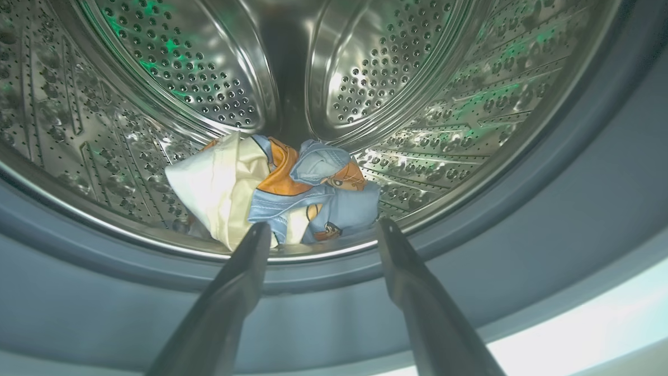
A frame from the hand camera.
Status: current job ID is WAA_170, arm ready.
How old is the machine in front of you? I can't tell the machine's age from this photo.
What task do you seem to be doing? Handling laundry at a washing machine
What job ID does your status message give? The job ID is WAA_170.
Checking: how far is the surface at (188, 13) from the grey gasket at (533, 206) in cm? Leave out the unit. 40.3
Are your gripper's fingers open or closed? Open
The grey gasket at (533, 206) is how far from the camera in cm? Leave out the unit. 13.7
